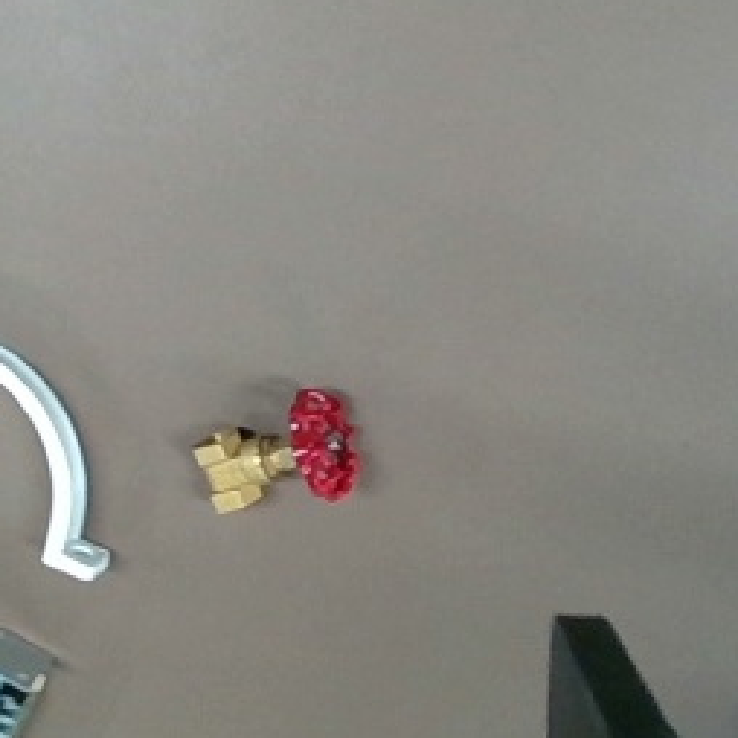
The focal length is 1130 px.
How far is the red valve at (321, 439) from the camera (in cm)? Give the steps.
Physical size ~ 5.0 cm
Endpoints: (311, 391), (335, 499)
Size in the image = sqrt((335 - 311)**2 + (499 - 391)**2) = 111 px
Distance = focal length * physical size / size in the image = 1130 * 5.0 / 111 = 50.9 cm
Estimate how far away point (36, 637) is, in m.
0.572
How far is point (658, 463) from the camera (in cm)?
53.8
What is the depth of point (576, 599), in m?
0.548
